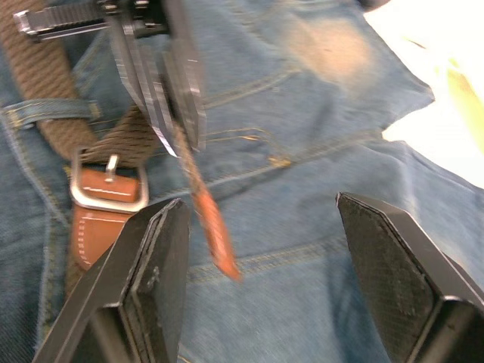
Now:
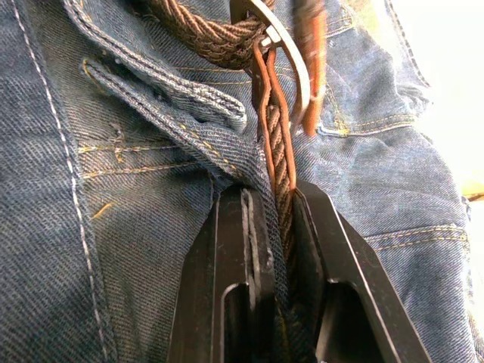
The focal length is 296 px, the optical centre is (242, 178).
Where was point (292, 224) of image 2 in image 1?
on the gripper
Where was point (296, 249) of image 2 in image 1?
on the gripper
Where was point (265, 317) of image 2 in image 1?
on the gripper
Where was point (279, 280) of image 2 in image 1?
on the gripper
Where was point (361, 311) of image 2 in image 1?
on the gripper
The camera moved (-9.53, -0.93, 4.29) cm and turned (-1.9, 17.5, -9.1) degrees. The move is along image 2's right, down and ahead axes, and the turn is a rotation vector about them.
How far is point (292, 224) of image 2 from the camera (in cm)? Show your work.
Match in image 1: it moves with the camera, so can't triangulate
Depth by eye ≈ 7.5 cm
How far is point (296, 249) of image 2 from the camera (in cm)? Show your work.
Match in image 1: it moves with the camera, so can't triangulate
Depth by eye ≈ 7.2 cm
